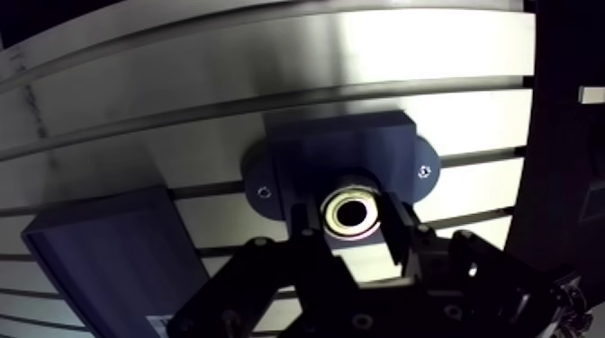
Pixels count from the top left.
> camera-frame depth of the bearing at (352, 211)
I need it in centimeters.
approximately 17.8 centimeters
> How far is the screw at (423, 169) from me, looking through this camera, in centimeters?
approximately 19.2 centimeters
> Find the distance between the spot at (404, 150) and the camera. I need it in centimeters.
approximately 17.5 centimeters
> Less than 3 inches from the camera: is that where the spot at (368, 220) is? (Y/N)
N
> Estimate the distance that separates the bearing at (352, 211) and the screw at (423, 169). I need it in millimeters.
approximately 53 millimeters
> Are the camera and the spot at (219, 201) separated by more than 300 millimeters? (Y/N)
N
